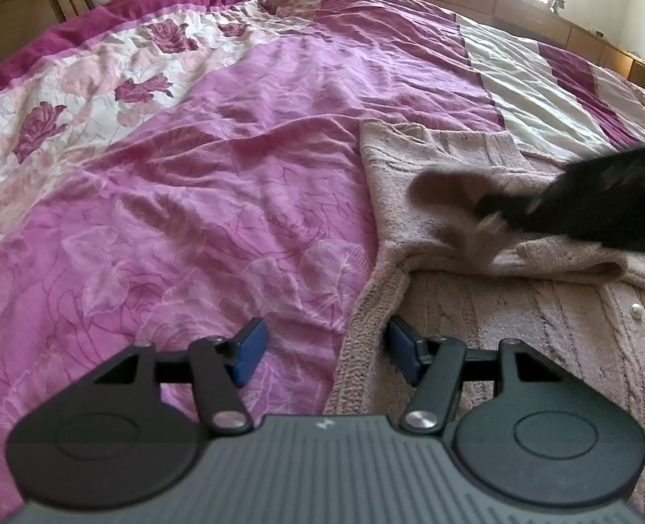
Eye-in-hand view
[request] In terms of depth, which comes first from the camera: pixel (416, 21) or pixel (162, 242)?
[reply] Pixel (162, 242) is nearer.
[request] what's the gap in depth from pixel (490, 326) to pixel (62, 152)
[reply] Pixel (62, 152) sits 8.3 cm further back.
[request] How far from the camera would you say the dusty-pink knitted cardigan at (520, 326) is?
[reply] I'd say 16.8 cm.
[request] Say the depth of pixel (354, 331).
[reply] 15.0 cm, roughly.
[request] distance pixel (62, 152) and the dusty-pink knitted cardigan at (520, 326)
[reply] 42.8 cm or so.
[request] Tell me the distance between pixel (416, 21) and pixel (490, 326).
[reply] Looks like 83.4 cm.
